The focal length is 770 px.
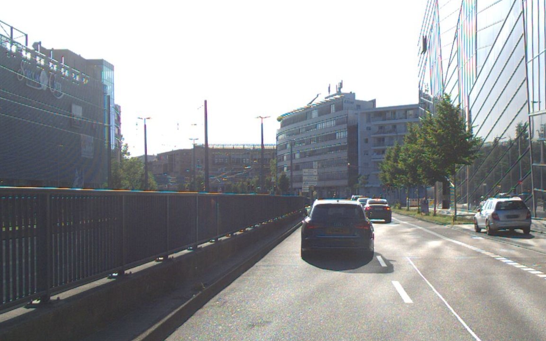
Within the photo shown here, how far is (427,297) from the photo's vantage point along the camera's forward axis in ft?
37.6

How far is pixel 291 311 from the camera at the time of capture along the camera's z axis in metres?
9.98

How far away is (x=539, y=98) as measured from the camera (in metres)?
42.0

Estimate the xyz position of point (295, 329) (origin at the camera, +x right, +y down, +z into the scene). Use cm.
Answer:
(26, 172, 865)

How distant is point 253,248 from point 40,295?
1252 centimetres

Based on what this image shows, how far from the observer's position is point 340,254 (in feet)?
64.1

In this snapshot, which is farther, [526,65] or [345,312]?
[526,65]

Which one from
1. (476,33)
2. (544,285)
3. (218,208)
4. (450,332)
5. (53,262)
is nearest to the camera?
(53,262)

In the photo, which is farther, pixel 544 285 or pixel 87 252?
pixel 544 285

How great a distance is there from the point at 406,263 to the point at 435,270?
6.06 ft

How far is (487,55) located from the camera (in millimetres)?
56923

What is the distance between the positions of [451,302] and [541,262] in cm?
741

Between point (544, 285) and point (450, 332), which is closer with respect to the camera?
point (450, 332)

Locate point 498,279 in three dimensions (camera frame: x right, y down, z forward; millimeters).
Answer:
(4112, 1899, 13660)

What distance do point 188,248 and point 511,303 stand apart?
229 inches

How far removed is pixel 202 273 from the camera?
1336cm

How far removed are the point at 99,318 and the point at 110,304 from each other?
396 millimetres

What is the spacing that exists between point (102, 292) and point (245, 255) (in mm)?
9200

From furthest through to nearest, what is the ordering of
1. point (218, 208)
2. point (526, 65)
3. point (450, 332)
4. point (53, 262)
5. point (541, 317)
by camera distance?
point (526, 65) > point (218, 208) > point (541, 317) > point (450, 332) > point (53, 262)

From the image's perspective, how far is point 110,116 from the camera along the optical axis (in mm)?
66887

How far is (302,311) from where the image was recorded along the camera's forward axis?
32.5 feet

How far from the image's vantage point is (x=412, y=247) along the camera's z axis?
21.8 metres

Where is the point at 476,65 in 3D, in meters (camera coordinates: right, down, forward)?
(16.58, -8.15, 61.54)
